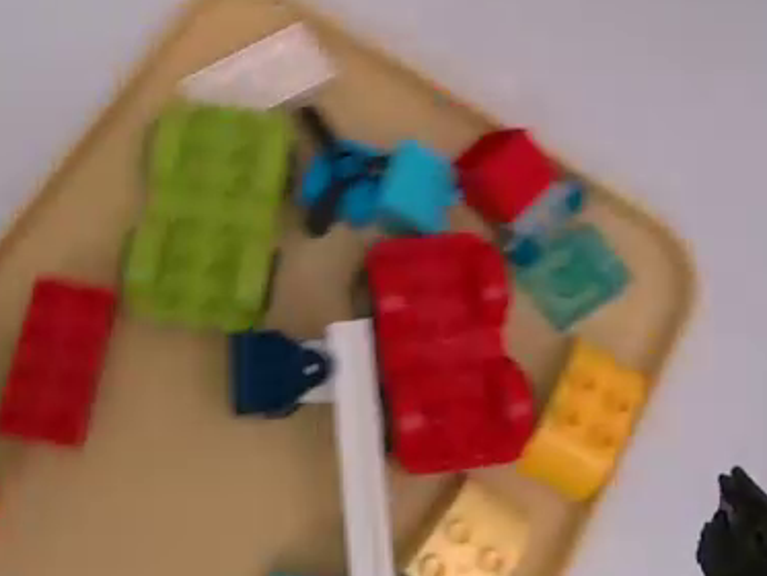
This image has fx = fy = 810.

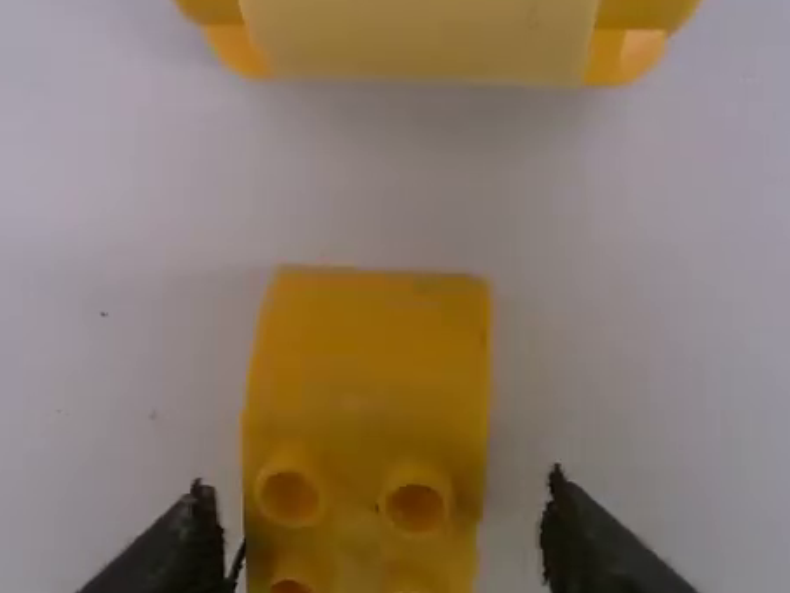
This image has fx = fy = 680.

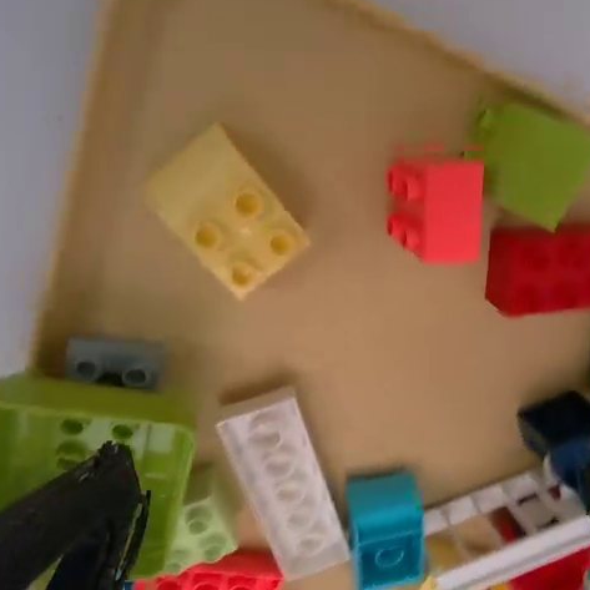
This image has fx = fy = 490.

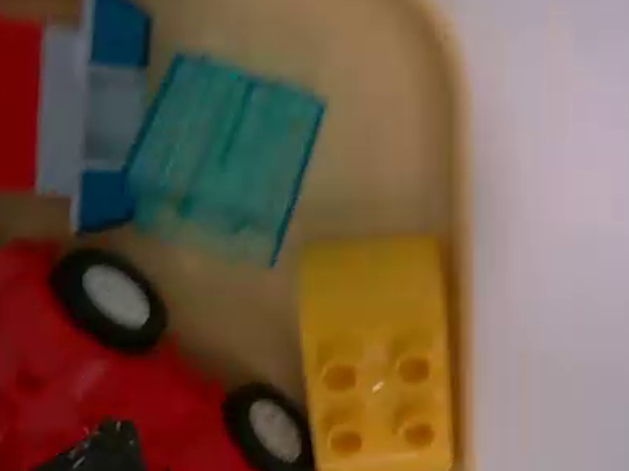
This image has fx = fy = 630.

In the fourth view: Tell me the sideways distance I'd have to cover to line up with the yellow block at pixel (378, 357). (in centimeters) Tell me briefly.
My estimate is 0.7 cm to the left.
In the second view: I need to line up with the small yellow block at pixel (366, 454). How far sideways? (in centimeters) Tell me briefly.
0.1 cm to the left.
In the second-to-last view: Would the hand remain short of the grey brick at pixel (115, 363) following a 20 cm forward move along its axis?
no
